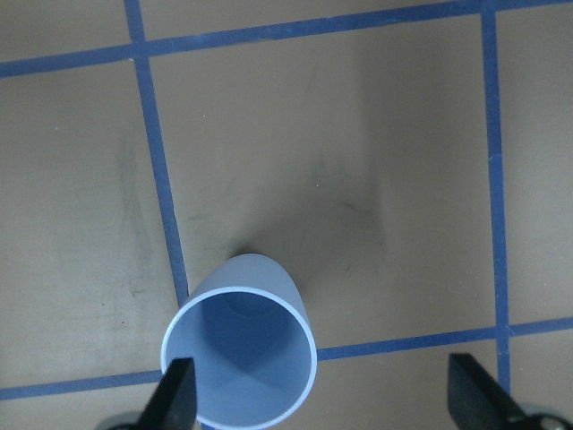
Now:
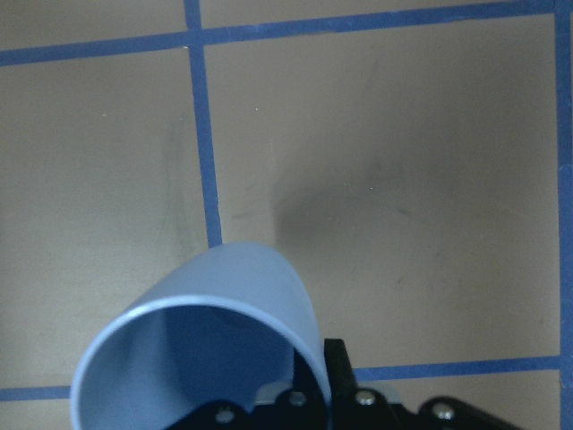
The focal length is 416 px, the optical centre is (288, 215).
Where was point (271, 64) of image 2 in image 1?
[214, 71]
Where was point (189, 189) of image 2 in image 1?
[144, 195]
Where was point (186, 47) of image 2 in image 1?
[132, 60]
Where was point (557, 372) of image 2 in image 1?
[494, 341]
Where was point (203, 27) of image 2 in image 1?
[147, 39]
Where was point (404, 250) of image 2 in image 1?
[350, 240]
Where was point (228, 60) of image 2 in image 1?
[172, 69]
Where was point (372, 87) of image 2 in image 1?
[311, 89]
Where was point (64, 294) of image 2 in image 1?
[33, 299]
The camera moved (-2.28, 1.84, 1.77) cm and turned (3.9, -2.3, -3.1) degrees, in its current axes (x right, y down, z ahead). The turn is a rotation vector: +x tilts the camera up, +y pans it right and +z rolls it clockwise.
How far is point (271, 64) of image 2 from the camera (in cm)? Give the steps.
Match in image 1: (214, 71)
Lens distortion: small
With the camera's turn undone = (214, 71) rotated by (-3.9, 2.3, 3.1) degrees = (239, 100)
Shift in y = 100 - 64 = 36 px
Pixels from centre = 100 - 215 = -115 px
Depth = (focal length * move down - pixels from centre * move ahead) / shift = (416 * 1.84 - (-115) * 1.77) / 36 = (765.44 - (-203.55)) / 36 = 968.99 / 36 = 26.9 cm
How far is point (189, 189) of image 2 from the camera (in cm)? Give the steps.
Match in image 1: (144, 195)
Lens distortion: small
With the camera's turn undone = (144, 195) rotated by (-3.9, 2.3, 3.1) degrees = (163, 216)
Shift in y = 216 - 189 = 27 px
Pixels from centre = 216 - 215 = 1 px
Depth = (focal length * move down - pixels from centre * move ahead) / shift = (416 * 1.84 - 1 * 1.77) / 27 = (765.44 - 1.77) / 27 = 763.67 / 27 = 28.3 cm
